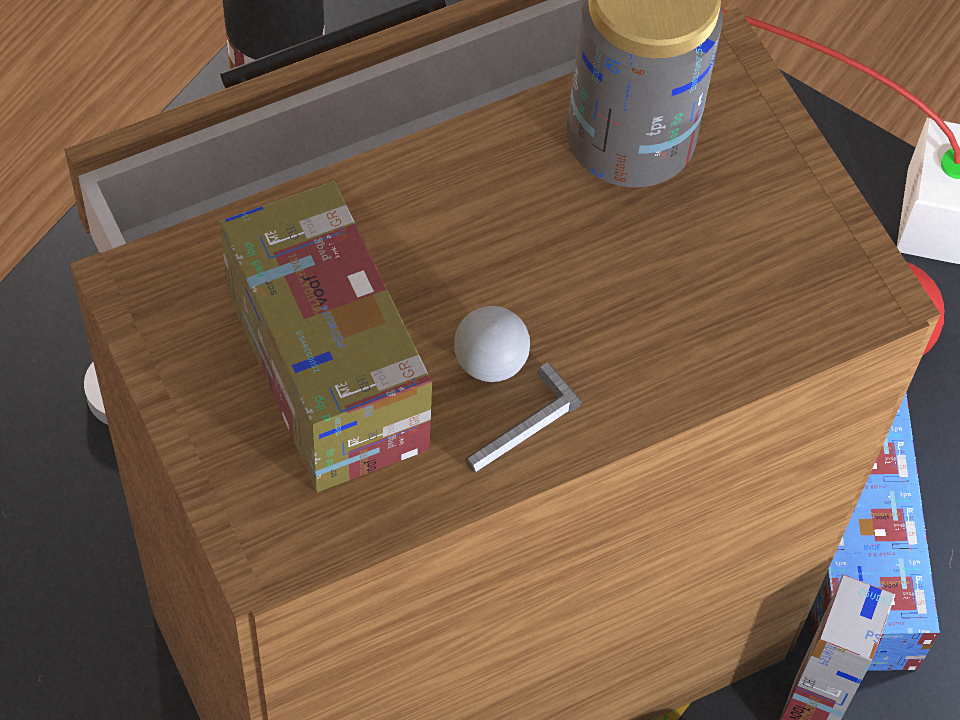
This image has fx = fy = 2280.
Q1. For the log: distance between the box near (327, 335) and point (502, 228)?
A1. About 0.16 m, straight-line.

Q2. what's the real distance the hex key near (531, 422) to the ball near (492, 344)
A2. About 0.05 m apart.

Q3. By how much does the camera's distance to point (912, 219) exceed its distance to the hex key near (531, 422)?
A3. Approximately 0.62 m.

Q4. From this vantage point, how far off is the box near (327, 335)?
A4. About 1.12 m from the camera.

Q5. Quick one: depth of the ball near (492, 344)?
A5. 1.17 m.

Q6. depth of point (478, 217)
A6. Close to 1.25 m.

